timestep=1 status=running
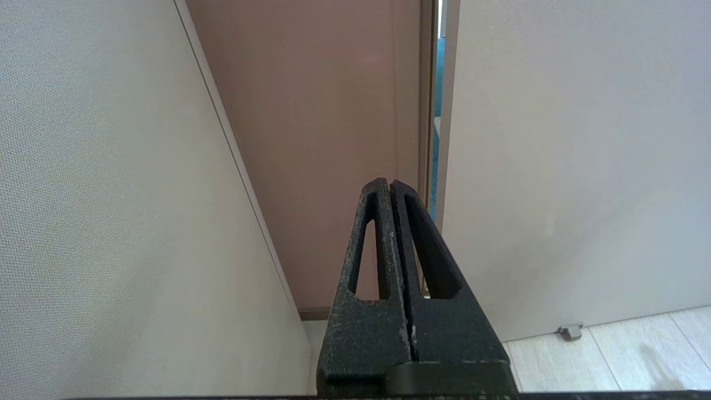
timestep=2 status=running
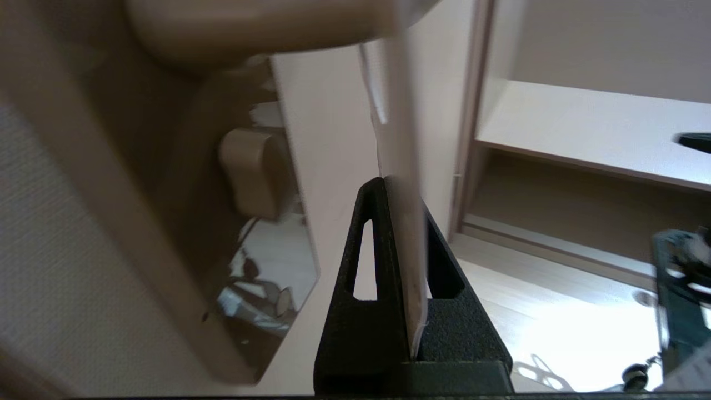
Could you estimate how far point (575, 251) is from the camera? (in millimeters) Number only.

1210

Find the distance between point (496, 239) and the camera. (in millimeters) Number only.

1314

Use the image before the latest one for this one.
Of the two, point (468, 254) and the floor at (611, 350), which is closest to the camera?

point (468, 254)

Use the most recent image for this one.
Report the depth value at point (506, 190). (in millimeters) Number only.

1447

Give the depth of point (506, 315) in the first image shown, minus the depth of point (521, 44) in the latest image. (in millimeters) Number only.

-602

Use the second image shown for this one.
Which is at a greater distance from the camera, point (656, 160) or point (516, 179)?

point (516, 179)

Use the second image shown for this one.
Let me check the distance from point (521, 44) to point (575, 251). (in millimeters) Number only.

800

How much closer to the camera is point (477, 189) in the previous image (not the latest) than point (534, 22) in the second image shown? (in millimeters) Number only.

785

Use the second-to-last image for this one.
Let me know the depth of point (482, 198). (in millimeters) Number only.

557

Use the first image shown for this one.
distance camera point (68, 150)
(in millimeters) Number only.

259

